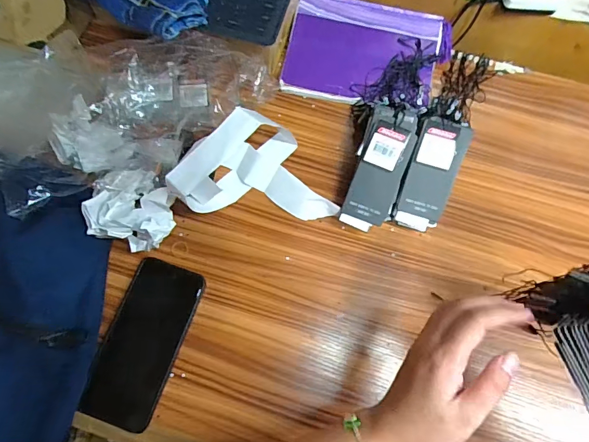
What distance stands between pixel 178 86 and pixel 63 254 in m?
0.24

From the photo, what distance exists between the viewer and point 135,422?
414 mm

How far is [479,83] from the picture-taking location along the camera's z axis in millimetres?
588

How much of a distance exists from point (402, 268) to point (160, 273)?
28.0 cm

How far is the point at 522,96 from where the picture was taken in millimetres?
584

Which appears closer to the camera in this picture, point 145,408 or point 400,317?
point 145,408

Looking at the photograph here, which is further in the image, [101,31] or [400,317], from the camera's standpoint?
[101,31]

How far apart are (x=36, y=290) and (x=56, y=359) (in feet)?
0.23

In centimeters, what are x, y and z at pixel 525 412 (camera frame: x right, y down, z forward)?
(25.0, 20.8, 45.9)

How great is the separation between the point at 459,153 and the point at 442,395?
28.4 cm

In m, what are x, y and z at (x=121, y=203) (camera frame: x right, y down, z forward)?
(-0.195, -0.020, 0.453)

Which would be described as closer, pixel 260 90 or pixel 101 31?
pixel 260 90

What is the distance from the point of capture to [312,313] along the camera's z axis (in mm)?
477

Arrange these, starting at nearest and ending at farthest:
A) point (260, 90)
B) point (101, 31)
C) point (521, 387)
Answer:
point (521, 387) < point (260, 90) < point (101, 31)

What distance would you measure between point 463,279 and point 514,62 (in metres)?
0.35

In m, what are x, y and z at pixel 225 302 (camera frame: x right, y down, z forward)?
(-0.079, 0.093, 0.472)

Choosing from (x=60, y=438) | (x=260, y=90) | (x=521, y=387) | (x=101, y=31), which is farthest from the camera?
(x=101, y=31)

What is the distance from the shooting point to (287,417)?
447 mm

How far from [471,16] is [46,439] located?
69.7 centimetres

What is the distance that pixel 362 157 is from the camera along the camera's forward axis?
0.47m

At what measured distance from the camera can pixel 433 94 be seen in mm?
575

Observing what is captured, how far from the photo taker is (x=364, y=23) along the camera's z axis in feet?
1.89

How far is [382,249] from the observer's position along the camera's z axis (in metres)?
0.50
